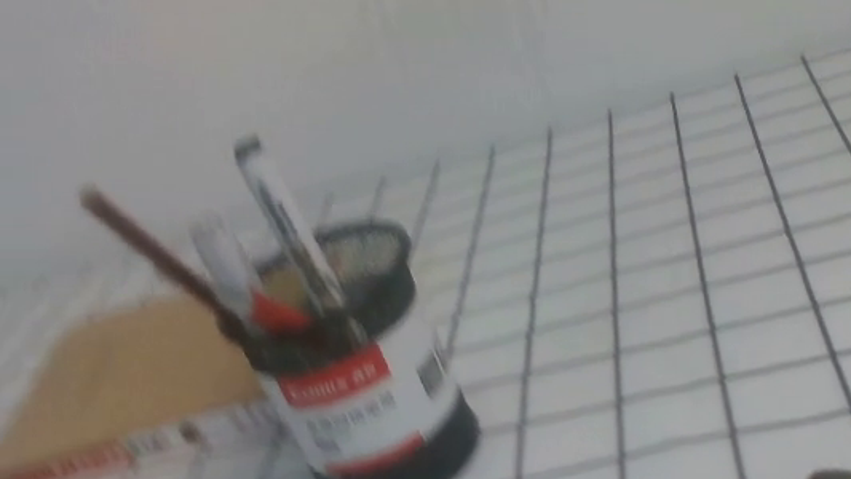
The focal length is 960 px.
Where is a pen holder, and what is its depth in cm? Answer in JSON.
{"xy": [377, 415], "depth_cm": 41.0}
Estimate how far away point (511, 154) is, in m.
0.752
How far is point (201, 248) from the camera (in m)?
0.360
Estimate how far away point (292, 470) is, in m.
0.493
